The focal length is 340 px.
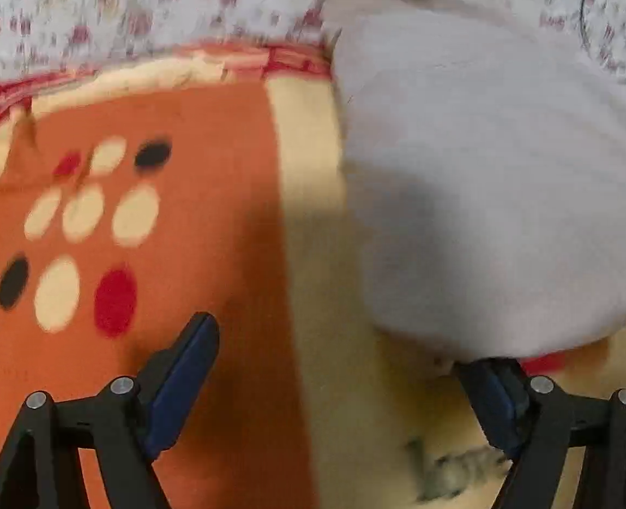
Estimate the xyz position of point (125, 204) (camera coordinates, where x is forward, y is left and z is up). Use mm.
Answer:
(165, 104, 25)

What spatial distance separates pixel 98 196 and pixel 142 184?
29mm

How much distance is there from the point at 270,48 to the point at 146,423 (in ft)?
1.075

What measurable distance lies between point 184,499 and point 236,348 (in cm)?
6.7

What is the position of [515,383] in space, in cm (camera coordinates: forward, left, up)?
(6.7, -4.9, -3.3)

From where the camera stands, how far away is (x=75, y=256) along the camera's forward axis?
144mm

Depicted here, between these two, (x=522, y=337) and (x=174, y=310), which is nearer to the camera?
(x=522, y=337)

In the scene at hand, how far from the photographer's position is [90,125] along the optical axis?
0.688ft

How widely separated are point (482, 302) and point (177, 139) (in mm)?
198

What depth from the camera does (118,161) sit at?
185 millimetres

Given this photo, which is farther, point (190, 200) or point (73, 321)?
point (190, 200)

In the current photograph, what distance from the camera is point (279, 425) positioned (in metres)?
0.112

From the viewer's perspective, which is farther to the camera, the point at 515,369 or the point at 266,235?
the point at 266,235

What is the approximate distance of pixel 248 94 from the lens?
0.234 metres

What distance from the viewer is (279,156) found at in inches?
7.40

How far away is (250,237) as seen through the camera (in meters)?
0.156

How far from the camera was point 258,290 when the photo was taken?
0.142 m
